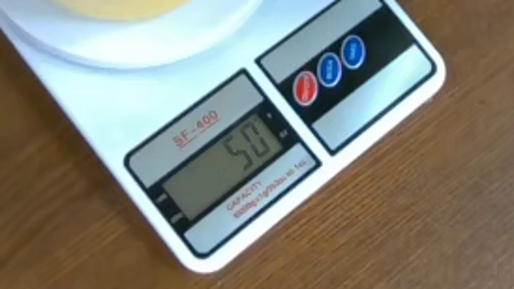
Q: Is the display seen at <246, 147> broader than 1.5 inches? Reply YES or NO.
A: NO
Q: From the display seen at <246, 147>, in which camera directions and by how much does the scale seen at <229, 96> lie? Left/right, up/down, forward/back please.
A: Left: 0.3 inches; up: 0.9 inches; forward: 0.1 inches
